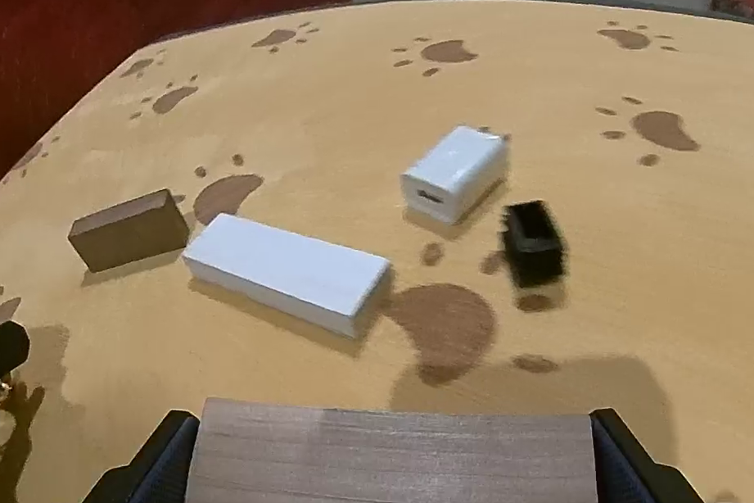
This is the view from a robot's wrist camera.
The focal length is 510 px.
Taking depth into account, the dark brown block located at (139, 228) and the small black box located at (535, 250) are 17.9 centimetres apart.
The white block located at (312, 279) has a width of 3.0 centimetres.
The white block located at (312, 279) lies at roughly 18.4 centimetres from the camera.
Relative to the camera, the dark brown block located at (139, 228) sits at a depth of 22.1 centimetres.
